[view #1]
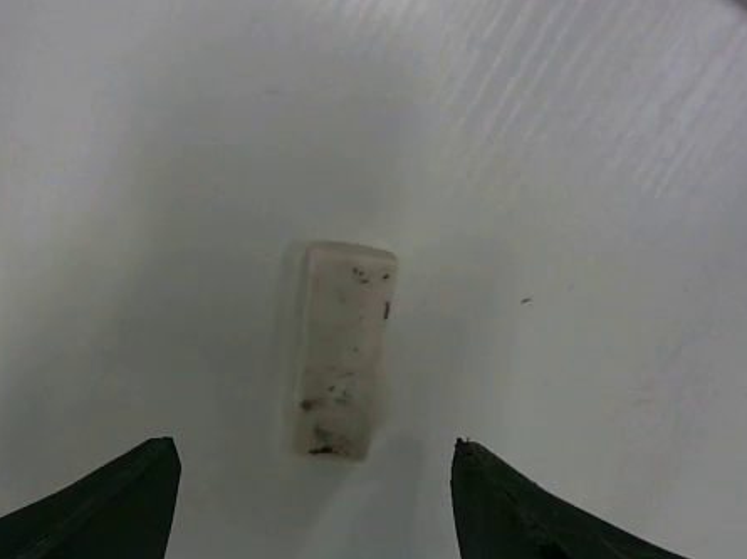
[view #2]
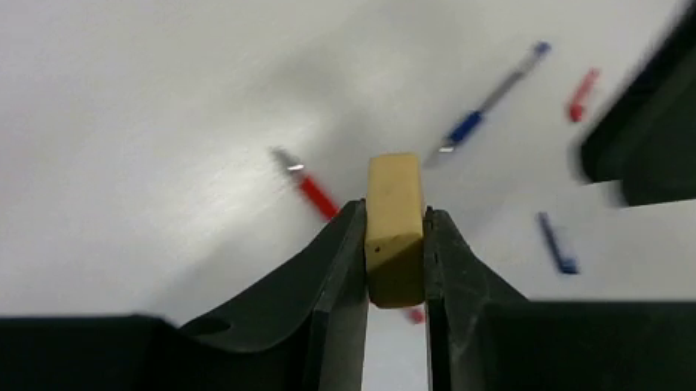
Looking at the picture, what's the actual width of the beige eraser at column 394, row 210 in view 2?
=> 12 millimeters
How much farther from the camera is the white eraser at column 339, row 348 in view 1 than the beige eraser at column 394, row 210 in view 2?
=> 30 millimeters
